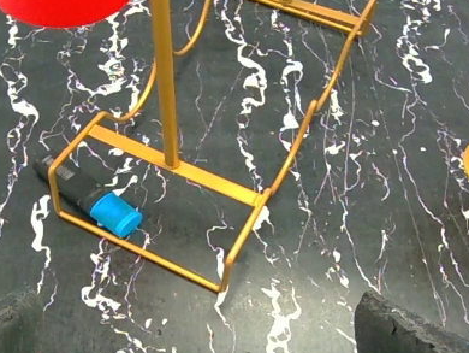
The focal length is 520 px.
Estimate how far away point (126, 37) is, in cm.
53.3
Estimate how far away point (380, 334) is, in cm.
12.8
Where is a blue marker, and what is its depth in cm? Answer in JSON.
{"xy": [85, 193], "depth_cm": 41.0}
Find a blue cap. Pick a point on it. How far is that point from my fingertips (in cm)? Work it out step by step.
Where the fingertips would meet: pixel (197, 302), depth ≈ 14.9 cm
Blue cap: pixel (114, 213), depth ≈ 40.1 cm
Forward = object depth − fingertip depth = 40.1 − 14.9 = 25.2 cm
Right of the fingertips ≈ -6.8 cm
Down from the fingertips ≈ -3.8 cm
Distance = √(forward² + right² + down²) = √(25.2² + (-6.8)² + (-3.8)²) = 26.4 cm
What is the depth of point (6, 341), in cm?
12.2
